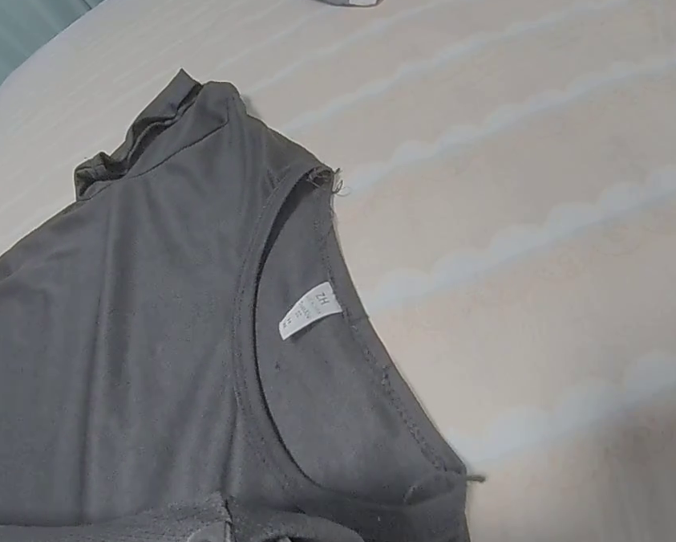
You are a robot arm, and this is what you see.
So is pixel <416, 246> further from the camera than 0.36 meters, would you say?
No.
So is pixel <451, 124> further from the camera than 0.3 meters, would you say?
No.
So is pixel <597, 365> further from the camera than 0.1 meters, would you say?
Yes.
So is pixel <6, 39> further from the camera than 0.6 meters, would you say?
Yes.
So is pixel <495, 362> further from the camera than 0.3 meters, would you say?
No.
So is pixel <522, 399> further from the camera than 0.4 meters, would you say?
No.
